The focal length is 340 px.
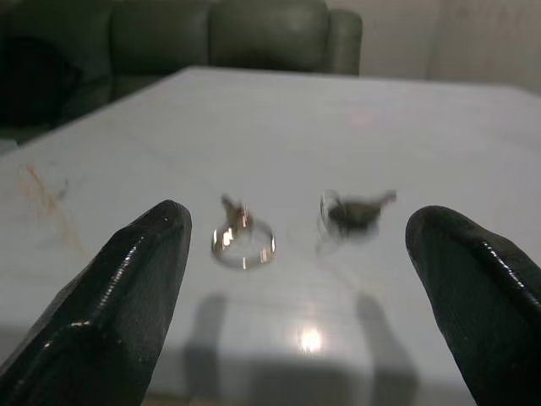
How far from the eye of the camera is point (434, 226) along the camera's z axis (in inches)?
3.48

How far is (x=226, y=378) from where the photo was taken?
18.1 cm

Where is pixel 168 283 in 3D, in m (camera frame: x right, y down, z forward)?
(-0.024, 0.020, 0.082)

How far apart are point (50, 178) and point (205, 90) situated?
1.765ft

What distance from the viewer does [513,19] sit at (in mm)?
972

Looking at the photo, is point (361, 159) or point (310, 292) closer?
point (310, 292)

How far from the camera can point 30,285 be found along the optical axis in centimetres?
20.6

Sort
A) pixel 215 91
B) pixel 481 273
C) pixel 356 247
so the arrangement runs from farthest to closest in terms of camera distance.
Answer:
1. pixel 215 91
2. pixel 356 247
3. pixel 481 273

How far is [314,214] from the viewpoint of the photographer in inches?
10.97

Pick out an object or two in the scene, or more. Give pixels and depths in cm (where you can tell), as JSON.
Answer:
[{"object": "black-headed key", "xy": [355, 212], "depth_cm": 25.4}, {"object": "ring", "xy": [241, 238]}]

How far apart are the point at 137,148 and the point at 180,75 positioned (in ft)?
1.77

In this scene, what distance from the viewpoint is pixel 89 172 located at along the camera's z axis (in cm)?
33.7

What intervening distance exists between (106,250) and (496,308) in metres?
0.08

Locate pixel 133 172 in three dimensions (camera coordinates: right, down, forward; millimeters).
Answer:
(-136, -29, 341)

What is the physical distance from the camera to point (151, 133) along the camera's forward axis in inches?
17.45

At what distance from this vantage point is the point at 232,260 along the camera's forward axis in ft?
0.75

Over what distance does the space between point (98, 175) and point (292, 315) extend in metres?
0.24
